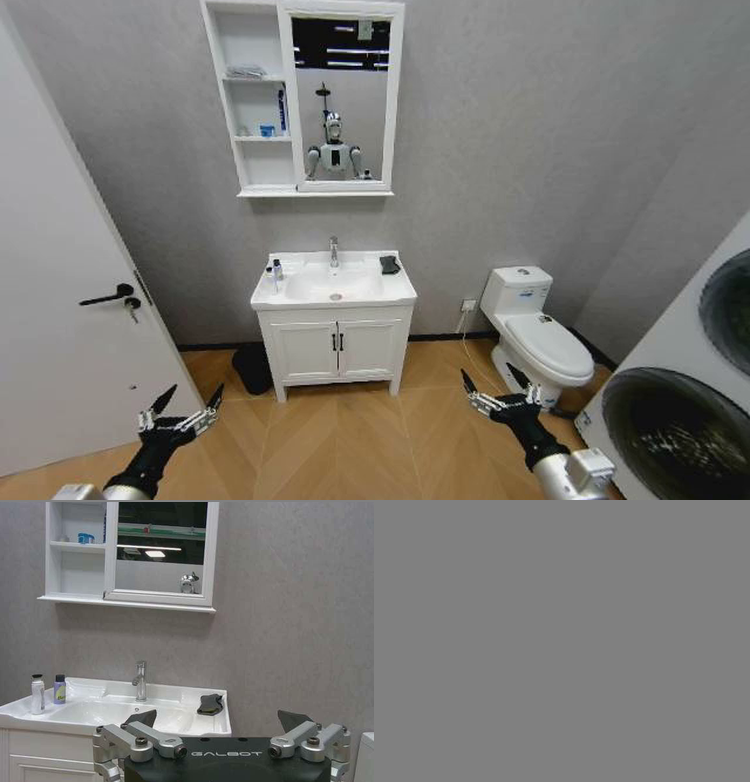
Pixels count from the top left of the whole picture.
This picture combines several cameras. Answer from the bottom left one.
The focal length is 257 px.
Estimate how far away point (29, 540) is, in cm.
121.8
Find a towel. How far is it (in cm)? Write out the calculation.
Location: (210, 703)
Endpoints: (200, 704), (223, 704)
Size in the image = 223 − 200 = 23 px
Actual size ≈ 9.6 cm
Distance = focal length × actual size ÷ size in the image = 257 × 9.6 ÷ 23 = 107.3 cm
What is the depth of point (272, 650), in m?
1.21
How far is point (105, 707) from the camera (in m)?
1.15
